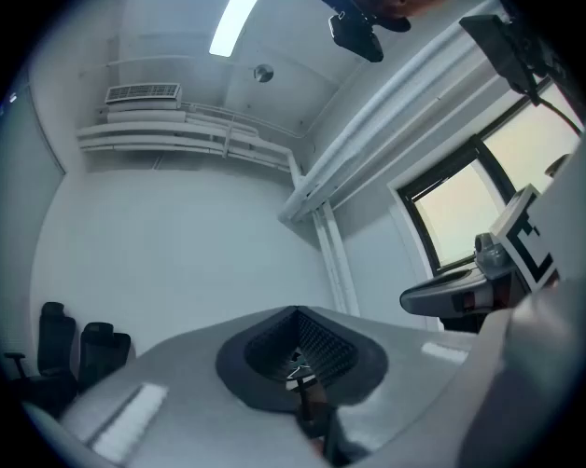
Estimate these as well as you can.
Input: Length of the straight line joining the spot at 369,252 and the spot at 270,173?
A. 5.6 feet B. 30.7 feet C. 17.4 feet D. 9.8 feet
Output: A. 5.6 feet
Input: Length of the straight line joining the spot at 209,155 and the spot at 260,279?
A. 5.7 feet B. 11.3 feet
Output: A. 5.7 feet
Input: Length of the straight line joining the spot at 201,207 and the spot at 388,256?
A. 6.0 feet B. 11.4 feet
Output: A. 6.0 feet
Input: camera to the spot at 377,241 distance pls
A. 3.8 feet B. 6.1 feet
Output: A. 3.8 feet
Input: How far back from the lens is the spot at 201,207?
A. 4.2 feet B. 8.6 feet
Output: A. 4.2 feet
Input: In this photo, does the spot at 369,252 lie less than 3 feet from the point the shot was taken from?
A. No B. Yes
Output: A. No
